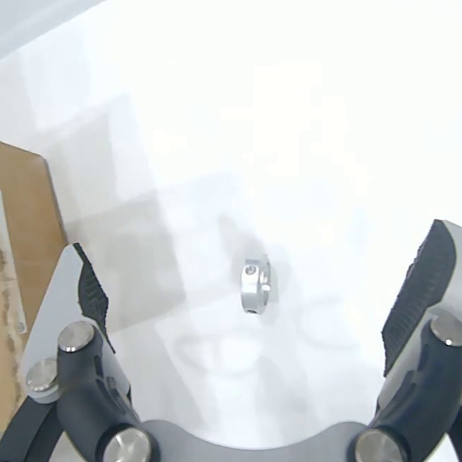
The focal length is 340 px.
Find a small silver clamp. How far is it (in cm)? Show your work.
Pixel: (256, 272)
Edge pixels: (255, 259), (255, 313)
Size in the image = 313 - 259 = 54 px
Real size ≈ 4.2 cm
Depth = focal length × real size / size in the image = 340 × 4.2 / 54 = 26.4 cm
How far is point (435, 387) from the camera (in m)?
0.070
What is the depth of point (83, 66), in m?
0.363
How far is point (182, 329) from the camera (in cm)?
31.3
